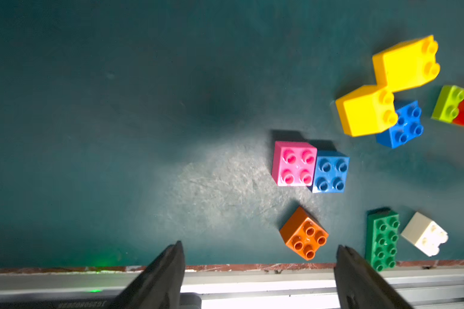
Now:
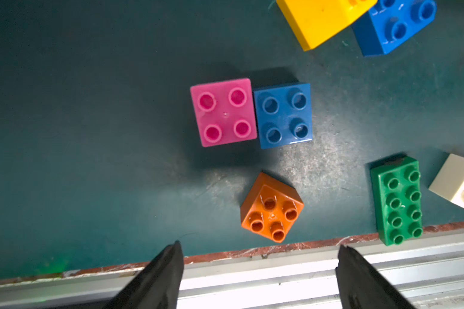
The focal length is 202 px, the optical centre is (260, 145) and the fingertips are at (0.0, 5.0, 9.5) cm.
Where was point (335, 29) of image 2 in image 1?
[370, 131]
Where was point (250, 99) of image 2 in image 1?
[314, 161]
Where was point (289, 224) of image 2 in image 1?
[317, 247]
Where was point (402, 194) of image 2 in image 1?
[386, 236]
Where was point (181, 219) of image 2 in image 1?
[235, 233]
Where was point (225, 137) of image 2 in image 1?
[293, 181]
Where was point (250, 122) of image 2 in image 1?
[311, 174]
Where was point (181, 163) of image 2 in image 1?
[248, 192]
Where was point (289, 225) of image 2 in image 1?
[316, 248]
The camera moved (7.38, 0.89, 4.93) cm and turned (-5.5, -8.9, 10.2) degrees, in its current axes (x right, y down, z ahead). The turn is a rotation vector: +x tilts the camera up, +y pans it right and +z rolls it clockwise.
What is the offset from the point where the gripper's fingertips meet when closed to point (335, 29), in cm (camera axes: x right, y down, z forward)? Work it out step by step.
Match in image 1: (370, 131)
Lens distortion: small
With the camera's turn undone = (370, 131) rotated by (5.5, 8.9, -10.2) degrees = (410, 84)
Parallax in x = 410 - 335 = 75 px
Pixels from centre = 410 - 260 = 150 px
Depth = (focal length * move right - pixels from centre * move ahead) / parallax = (202 * 7.38 - 150 * 4.93) / 75 = (1490.76 - 739.5) / 75 = 751.26 / 75 = 10.0 cm
Right of the camera ≈ 3.7 cm
Down from the camera ≈ -5.4 cm
Offset = (right, down, depth) - fingertips = (3.7, -5.4, 10.0) - (0.0, 5.0, 9.5) = (3.7, -10.4, 0.5) cm
Between the fingers? no
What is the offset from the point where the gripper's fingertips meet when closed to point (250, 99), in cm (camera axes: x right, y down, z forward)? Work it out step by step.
Match in image 1: (314, 161)
Lens distortion: small
With the camera's turn undone = (314, 161) rotated by (5.5, 8.9, -10.2) degrees = (350, 129)
Parallax in x = 350 - 250 = 100 px
Pixels from centre = 350 - 260 = 90 px
Depth = (focal length * move right - pixels from centre * move ahead) / parallax = (202 * 7.38 - 90 * 4.93) / 100 = (1490.76 - 443.7) / 100 = 1047.06 / 100 = 10.5 cm
Right of the camera ≈ -0.5 cm
Down from the camera ≈ -2.2 cm
Offset = (right, down, depth) - fingertips = (-0.5, -2.2, 10.5) - (0.0, 5.0, 9.5) = (-0.5, -7.2, 1.0) cm
Between the fingers? no
